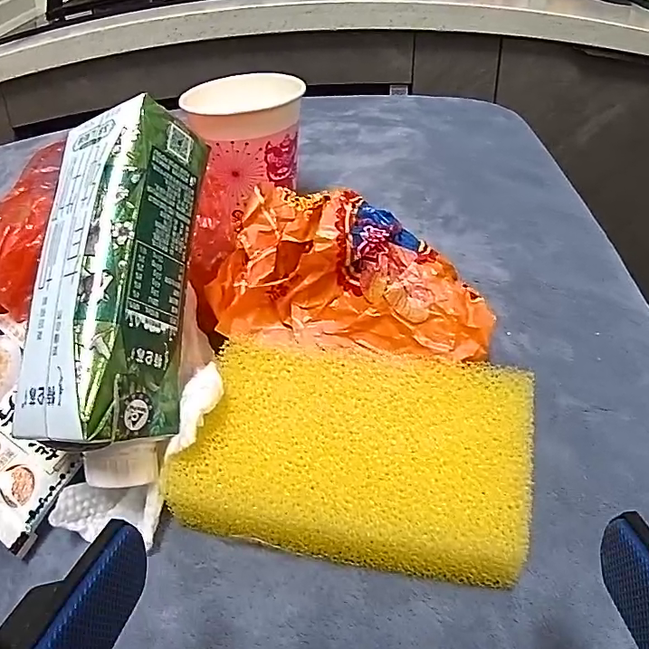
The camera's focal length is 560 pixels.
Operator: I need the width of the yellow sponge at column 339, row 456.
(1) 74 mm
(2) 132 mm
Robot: (1)
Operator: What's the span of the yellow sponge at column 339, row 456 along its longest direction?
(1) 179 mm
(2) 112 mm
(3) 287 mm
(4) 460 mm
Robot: (2)
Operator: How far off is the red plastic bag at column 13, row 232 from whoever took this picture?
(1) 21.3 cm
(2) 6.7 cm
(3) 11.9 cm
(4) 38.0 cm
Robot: (1)
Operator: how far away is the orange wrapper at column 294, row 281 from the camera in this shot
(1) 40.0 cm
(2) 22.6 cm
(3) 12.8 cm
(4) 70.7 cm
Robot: (2)
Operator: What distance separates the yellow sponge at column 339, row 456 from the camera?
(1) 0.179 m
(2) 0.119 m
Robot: (1)
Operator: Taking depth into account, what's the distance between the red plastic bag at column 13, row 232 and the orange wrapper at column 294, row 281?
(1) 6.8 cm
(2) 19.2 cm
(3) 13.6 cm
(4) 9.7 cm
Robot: (3)
